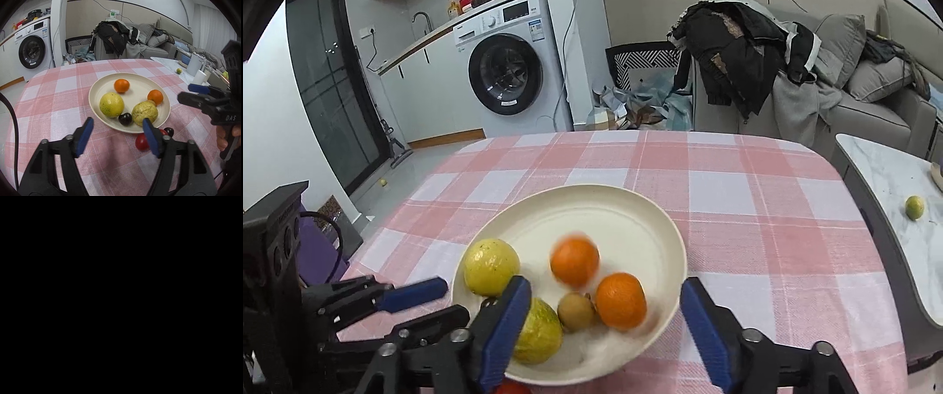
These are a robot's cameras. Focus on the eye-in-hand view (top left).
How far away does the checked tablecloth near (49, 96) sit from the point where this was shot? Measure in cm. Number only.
21.3
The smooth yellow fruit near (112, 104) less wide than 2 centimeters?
No.
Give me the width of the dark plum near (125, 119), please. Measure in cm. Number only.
2.5
